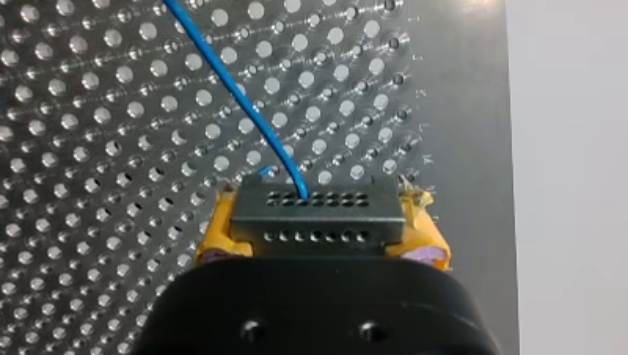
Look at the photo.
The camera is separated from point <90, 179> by 32.2 centimeters.
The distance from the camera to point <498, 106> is 29.8 centimeters.
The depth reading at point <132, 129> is 30.8 centimeters.
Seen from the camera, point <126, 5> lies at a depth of 28.3 centimeters.
